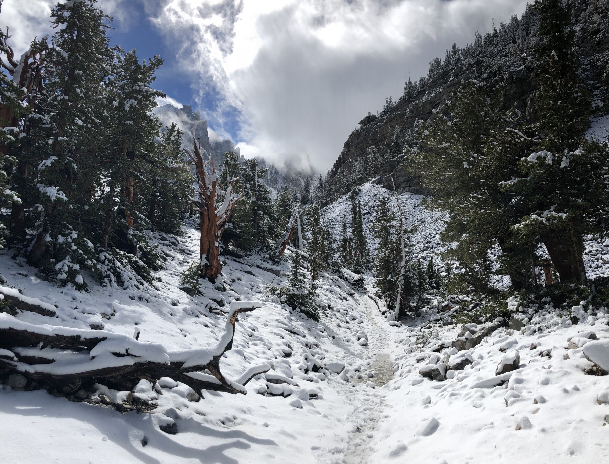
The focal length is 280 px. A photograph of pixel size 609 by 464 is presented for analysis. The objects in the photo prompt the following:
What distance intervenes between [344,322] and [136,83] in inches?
663

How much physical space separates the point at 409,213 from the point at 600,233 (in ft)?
185

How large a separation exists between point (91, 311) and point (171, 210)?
54.3 feet

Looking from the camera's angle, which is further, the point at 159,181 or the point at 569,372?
the point at 159,181

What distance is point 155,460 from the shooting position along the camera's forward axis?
11.4 feet

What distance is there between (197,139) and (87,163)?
546cm

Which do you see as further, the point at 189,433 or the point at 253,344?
the point at 253,344

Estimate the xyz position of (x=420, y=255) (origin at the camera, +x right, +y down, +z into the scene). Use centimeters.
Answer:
(1718, 352, 4166)

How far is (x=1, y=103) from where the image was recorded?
28.7 ft

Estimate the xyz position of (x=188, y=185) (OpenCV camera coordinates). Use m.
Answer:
(-8.94, -3.62, 21.77)

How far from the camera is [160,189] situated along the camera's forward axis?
75.0 feet

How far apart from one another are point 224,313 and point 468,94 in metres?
13.7

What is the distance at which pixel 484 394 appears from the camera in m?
5.52

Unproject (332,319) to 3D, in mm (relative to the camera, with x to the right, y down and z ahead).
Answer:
(1721, 5358, 17312)

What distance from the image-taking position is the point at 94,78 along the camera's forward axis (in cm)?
1078

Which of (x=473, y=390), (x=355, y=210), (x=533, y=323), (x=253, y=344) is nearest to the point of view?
(x=473, y=390)

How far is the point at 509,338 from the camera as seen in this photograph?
739 centimetres

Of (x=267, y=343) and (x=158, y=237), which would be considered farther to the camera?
(x=158, y=237)

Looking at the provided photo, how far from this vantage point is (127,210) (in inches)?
476

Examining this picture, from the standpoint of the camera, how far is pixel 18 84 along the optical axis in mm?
9906

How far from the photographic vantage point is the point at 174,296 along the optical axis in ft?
36.5

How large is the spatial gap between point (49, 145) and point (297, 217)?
80.2ft

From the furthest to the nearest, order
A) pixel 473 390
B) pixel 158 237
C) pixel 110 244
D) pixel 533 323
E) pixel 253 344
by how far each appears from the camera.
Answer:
1. pixel 158 237
2. pixel 110 244
3. pixel 253 344
4. pixel 533 323
5. pixel 473 390
